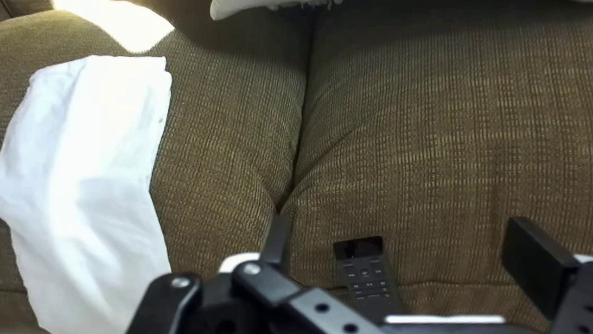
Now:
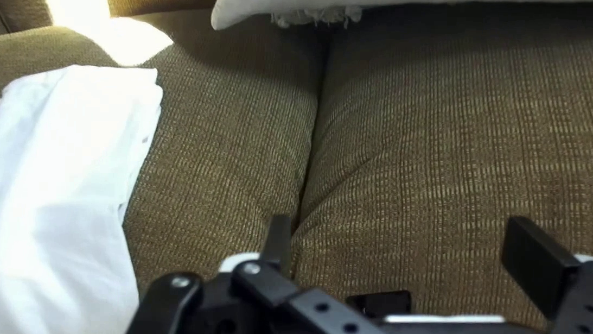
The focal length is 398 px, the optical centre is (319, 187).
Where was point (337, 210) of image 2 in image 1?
[325, 175]
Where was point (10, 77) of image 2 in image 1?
[31, 65]
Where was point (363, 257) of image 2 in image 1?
[347, 212]
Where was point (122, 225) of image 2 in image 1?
[149, 193]
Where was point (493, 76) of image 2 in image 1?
[455, 57]
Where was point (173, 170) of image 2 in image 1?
[186, 146]
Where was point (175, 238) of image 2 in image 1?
[193, 202]
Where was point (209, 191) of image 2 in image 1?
[218, 162]
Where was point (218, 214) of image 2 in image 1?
[226, 181]
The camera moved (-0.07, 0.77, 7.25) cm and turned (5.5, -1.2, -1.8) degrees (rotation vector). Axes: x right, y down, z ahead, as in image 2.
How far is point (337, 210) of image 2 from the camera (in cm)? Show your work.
In image 1: (325, 175)
Lens distortion: small
Corrected for the turn = (325, 175) rotated by (-5.5, 1.2, 1.8) degrees = (333, 214)
Shift in x = 333 - 337 = -4 px, too small to triangulate
Depth ≈ 33.8 cm
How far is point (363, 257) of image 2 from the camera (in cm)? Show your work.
In image 1: (347, 212)
Lens distortion: small
Corrected for the turn = (347, 212) rotated by (-5.5, 1.2, 1.8) degrees = (354, 252)
Shift in x = 354 - 363 = -9 px, too small to triangulate
Depth ≈ 31.3 cm
